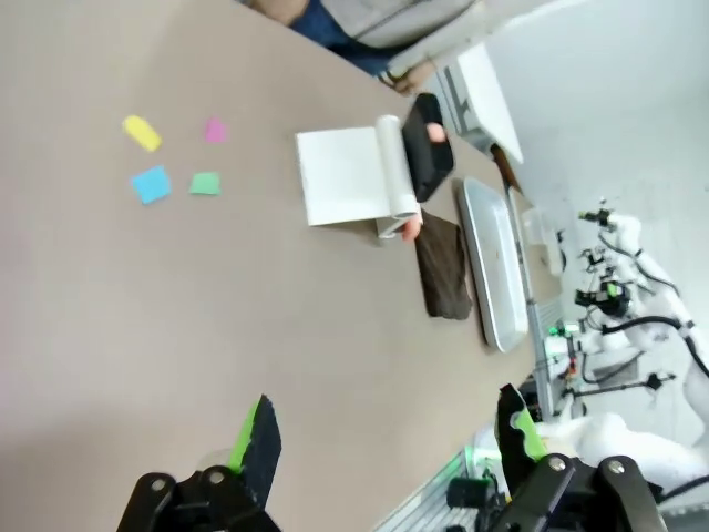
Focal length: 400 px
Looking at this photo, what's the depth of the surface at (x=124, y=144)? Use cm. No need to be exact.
25 centimeters

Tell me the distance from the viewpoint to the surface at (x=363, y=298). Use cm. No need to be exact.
45 centimeters

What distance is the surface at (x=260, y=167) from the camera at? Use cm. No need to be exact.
36 centimeters

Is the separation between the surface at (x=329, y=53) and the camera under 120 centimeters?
yep

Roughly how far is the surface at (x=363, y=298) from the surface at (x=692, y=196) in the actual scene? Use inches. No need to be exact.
152 inches

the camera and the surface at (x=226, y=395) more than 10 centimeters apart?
yep

